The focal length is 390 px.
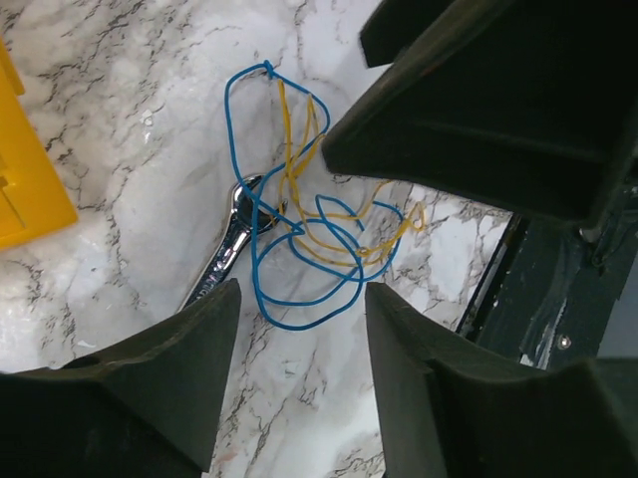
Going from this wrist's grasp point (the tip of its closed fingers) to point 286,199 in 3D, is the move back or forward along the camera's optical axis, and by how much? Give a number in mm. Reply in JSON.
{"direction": "forward", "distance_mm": 55}

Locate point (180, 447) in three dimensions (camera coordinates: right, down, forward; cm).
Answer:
(-2.9, 4.2, 7.9)

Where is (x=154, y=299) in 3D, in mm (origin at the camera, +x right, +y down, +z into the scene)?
(-75, 25, 175)

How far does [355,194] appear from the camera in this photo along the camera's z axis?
8.85 inches

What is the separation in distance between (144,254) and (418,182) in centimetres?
12.4

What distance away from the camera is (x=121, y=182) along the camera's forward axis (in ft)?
0.562

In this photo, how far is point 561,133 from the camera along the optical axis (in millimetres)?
87

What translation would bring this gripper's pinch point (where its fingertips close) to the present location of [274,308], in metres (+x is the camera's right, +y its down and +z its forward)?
(-0.018, 0.014, 0.051)

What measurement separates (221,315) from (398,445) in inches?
2.19

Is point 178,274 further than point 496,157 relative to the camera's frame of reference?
Yes

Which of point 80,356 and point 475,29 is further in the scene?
point 80,356

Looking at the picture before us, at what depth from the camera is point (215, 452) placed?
104 mm

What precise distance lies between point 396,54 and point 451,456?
0.151m

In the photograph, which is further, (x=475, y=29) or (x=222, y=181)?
(x=222, y=181)

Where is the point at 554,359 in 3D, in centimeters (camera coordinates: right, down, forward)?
(17.7, 8.8, 29.4)

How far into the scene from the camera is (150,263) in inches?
6.88

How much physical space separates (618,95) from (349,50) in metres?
0.175

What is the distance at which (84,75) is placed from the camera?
0.167 metres

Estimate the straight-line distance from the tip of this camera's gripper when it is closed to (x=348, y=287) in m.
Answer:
0.074

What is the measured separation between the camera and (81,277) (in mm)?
162

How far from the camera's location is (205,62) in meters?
0.190

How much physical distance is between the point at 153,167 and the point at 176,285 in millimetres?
55

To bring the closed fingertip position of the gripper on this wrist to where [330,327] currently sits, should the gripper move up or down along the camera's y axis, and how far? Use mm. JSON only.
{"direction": "down", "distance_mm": 27}

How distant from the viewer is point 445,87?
9.5cm

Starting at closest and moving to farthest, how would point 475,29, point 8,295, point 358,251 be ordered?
point 475,29 → point 8,295 → point 358,251

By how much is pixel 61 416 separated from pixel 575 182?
11.5cm

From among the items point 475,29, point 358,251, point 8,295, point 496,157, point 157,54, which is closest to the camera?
point 475,29
